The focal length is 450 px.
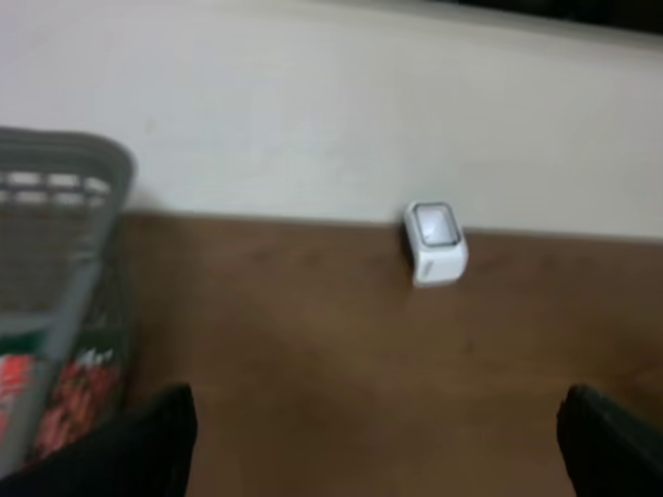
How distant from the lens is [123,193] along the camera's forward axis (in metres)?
0.440

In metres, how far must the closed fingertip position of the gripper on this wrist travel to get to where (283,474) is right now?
0.477

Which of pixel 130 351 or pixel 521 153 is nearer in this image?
pixel 130 351

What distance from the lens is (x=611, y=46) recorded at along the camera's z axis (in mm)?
625

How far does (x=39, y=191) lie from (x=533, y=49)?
655 mm

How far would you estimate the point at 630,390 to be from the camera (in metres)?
0.631

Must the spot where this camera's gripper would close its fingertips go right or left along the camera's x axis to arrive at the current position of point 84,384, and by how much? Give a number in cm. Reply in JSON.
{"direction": "left", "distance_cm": 27.9}

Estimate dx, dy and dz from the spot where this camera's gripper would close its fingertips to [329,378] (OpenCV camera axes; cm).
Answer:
(-0.9, 14.2, 51.1)

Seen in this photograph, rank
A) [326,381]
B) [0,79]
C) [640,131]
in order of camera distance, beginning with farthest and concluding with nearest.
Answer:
1. [640,131]
2. [0,79]
3. [326,381]

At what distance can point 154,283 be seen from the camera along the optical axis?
0.702 m

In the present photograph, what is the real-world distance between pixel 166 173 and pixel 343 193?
0.961ft

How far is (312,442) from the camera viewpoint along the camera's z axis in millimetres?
541

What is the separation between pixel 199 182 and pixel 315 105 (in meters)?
0.240

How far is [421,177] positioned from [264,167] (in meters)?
0.269

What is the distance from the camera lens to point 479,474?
20.73 inches

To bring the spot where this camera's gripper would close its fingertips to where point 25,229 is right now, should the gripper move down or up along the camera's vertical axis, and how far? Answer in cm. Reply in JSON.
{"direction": "up", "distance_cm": 5.4}

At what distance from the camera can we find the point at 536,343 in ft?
2.237

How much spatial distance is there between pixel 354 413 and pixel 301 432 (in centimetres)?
7.1

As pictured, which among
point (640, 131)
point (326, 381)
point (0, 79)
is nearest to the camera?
point (326, 381)

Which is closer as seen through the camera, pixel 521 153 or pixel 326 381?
pixel 326 381

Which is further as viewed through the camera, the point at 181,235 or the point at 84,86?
the point at 181,235

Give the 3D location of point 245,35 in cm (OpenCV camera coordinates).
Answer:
(-11.4, -28.6, 61.2)

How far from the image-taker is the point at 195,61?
634mm

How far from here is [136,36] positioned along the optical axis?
0.611m

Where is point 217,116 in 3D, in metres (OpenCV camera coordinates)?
(-0.169, -0.198, 0.691)

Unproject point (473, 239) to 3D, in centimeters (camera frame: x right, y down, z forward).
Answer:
(27.7, -1.7, 85.5)

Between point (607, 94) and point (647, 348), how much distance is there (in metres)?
0.422
